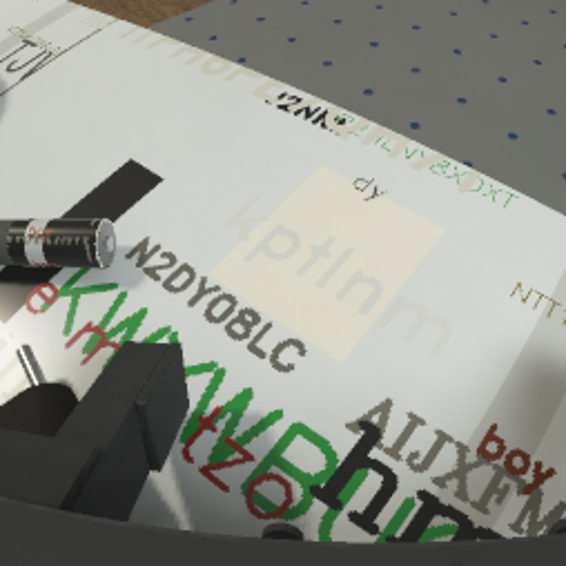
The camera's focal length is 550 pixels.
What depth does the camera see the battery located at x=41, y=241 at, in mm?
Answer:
150 millimeters.
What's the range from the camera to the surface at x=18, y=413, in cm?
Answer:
11.3 centimeters.
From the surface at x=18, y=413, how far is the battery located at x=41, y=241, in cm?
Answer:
5.6 centimeters.
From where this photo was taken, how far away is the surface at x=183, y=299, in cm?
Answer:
15.1 centimeters.
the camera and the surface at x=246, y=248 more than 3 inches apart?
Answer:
Yes.
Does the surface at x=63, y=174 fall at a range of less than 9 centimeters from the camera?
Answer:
No.
